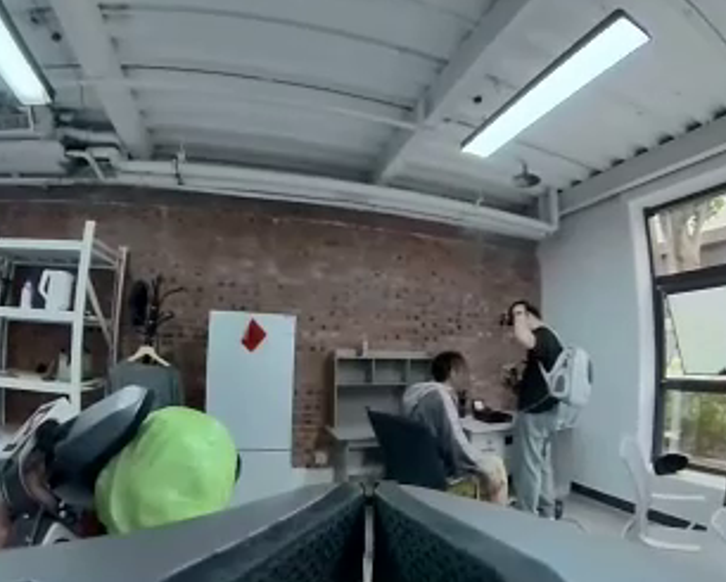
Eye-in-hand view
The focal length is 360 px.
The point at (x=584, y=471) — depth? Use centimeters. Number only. 267.7
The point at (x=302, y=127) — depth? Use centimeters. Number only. 249.4
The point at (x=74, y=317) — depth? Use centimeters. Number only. 174.8
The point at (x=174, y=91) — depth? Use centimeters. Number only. 203.0
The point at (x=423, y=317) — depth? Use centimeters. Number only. 312.6
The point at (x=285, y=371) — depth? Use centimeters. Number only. 214.0
